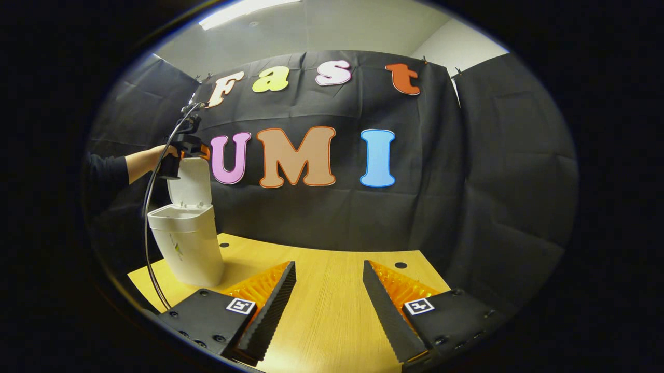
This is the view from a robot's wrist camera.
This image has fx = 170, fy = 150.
[INFO] camera depth of the white plastic garbage bin at pixel (187, 248) (inches): 12.5
[INFO] distance the pale wooden desktop at pixel (332, 310) to the white plastic garbage bin at pixel (187, 248) (inches): 17.1
[INFO] estimated depth of the pale wooden desktop at pixel (332, 310) (inches): 14.8
[INFO] distance camera to pixel (443, 118) (inches): 23.6
[INFO] proximity winner pixel (275, 82) vs pixel (331, 299): pixel (331, 299)
[INFO] pixel (388, 229) depth estimate (inches): 28.9
